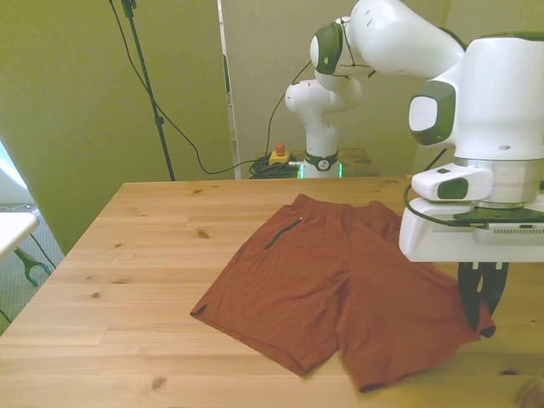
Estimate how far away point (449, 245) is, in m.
0.399
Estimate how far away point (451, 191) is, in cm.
37.1
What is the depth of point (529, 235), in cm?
38.5
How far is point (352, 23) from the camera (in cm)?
64.1
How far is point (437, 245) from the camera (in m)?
0.400
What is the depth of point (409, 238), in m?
0.401
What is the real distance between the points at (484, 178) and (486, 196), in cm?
2.1
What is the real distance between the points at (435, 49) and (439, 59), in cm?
1.8
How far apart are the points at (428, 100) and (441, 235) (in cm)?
16.8
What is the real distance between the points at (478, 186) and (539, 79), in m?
0.114
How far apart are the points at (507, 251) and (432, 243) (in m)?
0.085
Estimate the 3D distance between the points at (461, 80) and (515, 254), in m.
0.211
